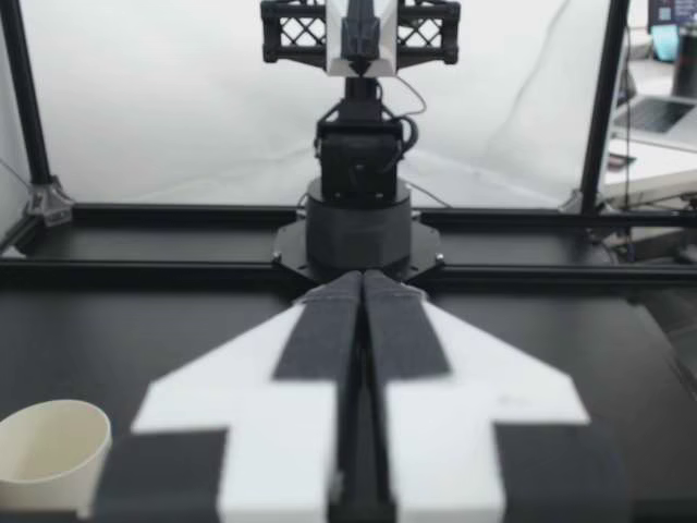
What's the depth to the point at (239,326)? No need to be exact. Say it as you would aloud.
Sixty-three centimetres.

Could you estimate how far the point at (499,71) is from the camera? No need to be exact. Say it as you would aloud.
Eighty-three centimetres.

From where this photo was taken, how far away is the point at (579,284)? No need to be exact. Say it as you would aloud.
Seventy-two centimetres.

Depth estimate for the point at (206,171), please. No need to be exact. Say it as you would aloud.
Eighty-seven centimetres.

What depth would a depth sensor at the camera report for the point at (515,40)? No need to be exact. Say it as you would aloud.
Eighty-one centimetres.

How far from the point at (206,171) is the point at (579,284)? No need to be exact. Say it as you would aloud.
Forty-seven centimetres.

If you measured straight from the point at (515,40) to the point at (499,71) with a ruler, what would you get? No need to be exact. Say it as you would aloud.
Four centimetres.

